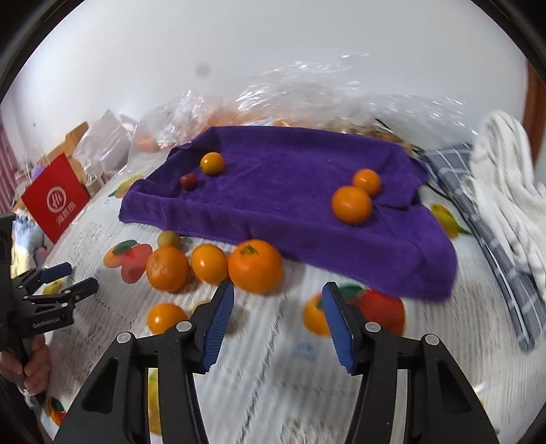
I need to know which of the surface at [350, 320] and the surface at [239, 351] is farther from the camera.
the surface at [239, 351]
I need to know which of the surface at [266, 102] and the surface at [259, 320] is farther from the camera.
the surface at [266, 102]
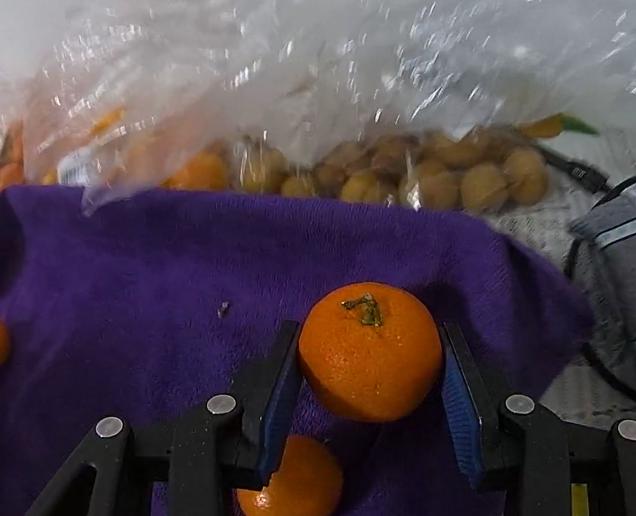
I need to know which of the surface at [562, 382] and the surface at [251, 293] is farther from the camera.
the surface at [251, 293]
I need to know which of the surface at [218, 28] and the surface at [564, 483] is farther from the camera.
the surface at [218, 28]
